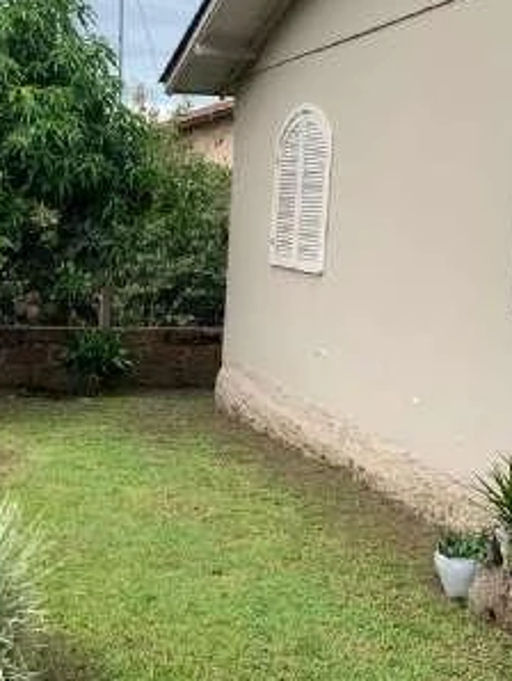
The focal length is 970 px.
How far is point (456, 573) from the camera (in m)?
5.36
